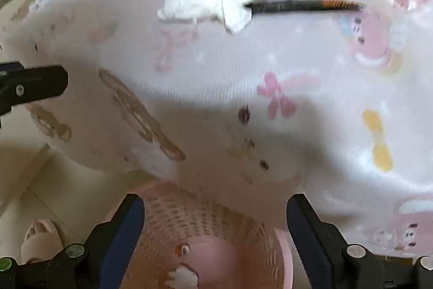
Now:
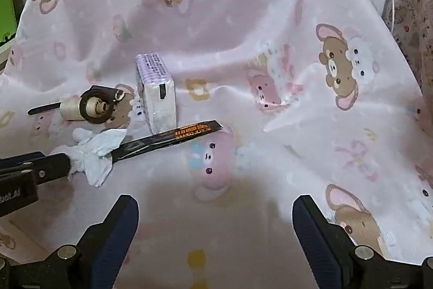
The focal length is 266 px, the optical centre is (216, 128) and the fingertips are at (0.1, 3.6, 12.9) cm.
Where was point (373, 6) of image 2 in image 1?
out of view
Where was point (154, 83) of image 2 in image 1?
out of view
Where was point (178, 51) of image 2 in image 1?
out of view
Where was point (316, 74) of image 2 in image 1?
out of view
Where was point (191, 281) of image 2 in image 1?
[371, 144]
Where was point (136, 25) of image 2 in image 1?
out of view
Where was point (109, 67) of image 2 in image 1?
out of view
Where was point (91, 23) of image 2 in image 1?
out of view
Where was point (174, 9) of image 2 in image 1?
out of view
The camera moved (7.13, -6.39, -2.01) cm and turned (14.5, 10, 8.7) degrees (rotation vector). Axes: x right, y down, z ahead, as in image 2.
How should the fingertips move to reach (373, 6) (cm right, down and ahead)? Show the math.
In image 1: out of view, so can't triangulate
Estimated depth ~ 23.0 cm
Right of the camera ~ 17.2 cm
Down from the camera ~ -13.4 cm
From the fingertips = (right, down, depth) - fingertips = (17.2, -13.4, 23.0) - (0.1, 3.6, 12.9) = (17.1, -17.0, 10.1) cm
If I closed now, would that point be between the fingertips? no
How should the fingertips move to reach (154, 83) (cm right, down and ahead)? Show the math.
In image 1: out of view, so can't triangulate
Estimated depth ~ 21.1 cm
Right of the camera ~ -5.1 cm
Down from the camera ~ -3.8 cm
From the fingertips = (right, down, depth) - fingertips = (-5.1, -3.8, 21.1) - (0.1, 3.6, 12.9) = (-5.2, -7.4, 8.2) cm
If I closed now, would that point be between the fingertips? no
